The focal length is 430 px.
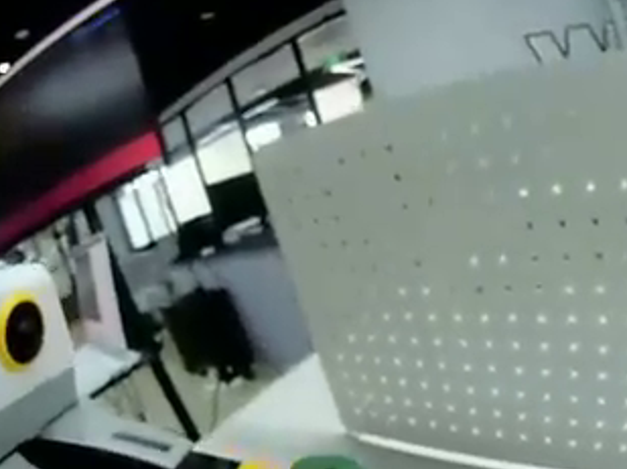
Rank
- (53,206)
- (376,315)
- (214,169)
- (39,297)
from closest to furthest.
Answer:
(39,297) → (376,315) → (53,206) → (214,169)

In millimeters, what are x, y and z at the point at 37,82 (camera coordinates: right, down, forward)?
(-517, -316, 661)

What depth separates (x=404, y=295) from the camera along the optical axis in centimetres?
38.9

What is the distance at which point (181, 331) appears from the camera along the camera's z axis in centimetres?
271.0

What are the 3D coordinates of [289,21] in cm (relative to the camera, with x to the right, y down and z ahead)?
(-24.4, -206.8, 377.6)

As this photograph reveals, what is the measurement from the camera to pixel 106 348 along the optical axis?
83.5 cm

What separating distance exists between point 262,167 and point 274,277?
6.640 feet

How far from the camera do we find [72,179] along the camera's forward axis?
694mm

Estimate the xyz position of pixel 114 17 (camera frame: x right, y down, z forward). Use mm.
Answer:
(-337, -390, 619)

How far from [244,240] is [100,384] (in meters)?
2.122

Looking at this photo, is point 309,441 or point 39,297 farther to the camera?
point 309,441

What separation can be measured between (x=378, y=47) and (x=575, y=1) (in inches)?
52.87

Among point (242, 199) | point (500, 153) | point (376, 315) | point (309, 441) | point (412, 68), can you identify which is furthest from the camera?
point (242, 199)

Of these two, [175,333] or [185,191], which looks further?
[185,191]

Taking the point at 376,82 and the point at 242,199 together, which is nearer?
the point at 376,82

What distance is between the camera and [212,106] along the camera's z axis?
4869mm

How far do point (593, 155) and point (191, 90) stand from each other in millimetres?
5231

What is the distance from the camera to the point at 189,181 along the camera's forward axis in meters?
5.251

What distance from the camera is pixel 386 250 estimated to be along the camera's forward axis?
0.387 metres

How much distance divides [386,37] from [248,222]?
1.579 meters

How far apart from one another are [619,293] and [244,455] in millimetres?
508

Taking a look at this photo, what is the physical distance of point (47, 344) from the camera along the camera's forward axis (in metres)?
0.134

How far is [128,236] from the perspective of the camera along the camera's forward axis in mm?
5305
